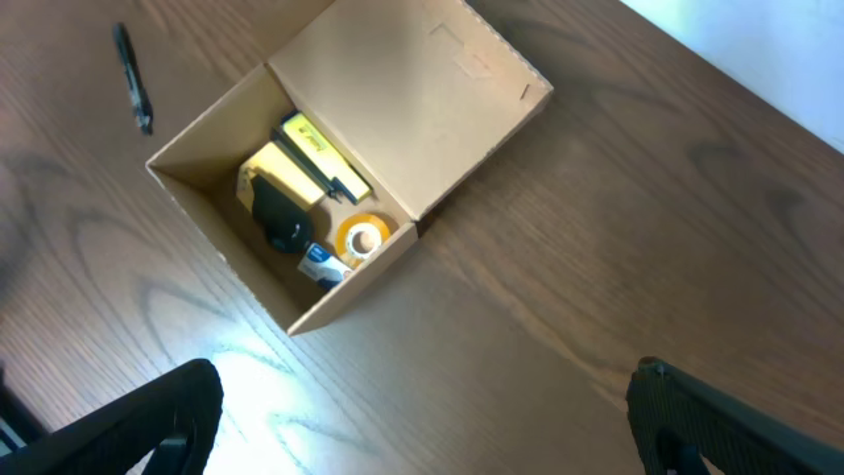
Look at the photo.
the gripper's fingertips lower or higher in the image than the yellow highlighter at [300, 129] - lower
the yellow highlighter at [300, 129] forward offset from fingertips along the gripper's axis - 35.2cm
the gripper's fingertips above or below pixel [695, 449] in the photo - above
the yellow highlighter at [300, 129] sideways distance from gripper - 11.8cm left
